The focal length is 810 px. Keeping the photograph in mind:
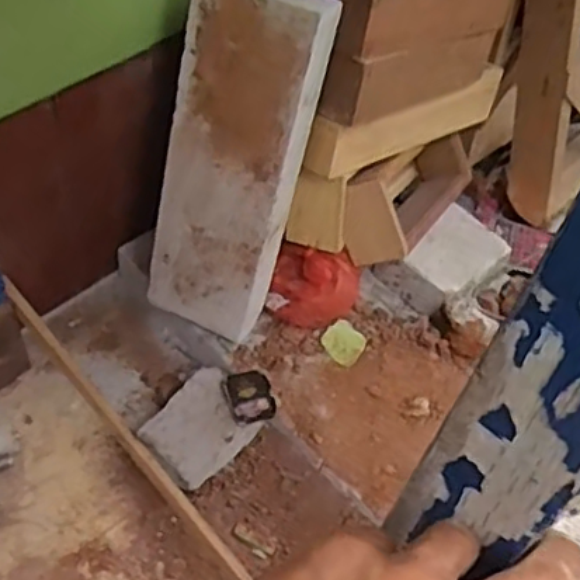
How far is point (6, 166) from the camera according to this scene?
4.129 feet

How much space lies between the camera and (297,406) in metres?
1.474

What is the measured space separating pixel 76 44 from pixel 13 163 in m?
0.210

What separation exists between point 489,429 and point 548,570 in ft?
0.193

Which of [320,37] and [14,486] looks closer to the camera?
[320,37]

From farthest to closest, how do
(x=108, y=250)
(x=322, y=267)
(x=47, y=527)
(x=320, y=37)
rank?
(x=108, y=250) → (x=322, y=267) → (x=47, y=527) → (x=320, y=37)

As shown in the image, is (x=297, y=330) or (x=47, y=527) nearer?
(x=47, y=527)

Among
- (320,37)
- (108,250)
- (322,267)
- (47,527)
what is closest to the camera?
(320,37)

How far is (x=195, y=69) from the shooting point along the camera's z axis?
4.191 feet

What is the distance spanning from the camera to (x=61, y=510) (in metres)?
1.366

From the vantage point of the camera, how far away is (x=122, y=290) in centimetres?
170.9

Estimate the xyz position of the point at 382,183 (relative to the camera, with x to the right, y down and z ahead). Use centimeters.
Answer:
(16.3, -18.8, 146.2)

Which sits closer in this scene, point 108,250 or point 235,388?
point 235,388

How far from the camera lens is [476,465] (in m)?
0.299

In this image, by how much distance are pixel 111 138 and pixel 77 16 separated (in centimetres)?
27.0

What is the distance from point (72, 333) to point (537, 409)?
1471mm

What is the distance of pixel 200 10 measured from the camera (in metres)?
1.234

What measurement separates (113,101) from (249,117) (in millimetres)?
277

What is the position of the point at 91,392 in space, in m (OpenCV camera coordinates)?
(-0.331, 0.171, 1.329)

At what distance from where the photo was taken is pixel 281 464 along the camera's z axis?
1.452m

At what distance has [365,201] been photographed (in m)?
1.472

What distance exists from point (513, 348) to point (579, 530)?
147 mm

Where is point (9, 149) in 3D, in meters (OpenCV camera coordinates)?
(-0.436, -0.218, 1.242)
